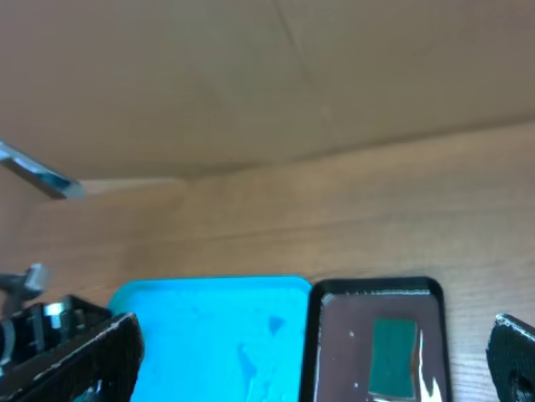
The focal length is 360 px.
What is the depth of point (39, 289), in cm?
51.6
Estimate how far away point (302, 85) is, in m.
0.58
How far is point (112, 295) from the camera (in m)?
0.71
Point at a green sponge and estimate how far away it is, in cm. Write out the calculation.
Location: (395, 331)
Edges: (371, 357), (411, 359)
Apparent size = √((411 - 371)² + (359 - 357)²) = 40 px
Real size ≈ 5.0 cm
Distance from the camera = focal length · real size / apparent size = 360 · 5.0 / 40 = 45.0 cm
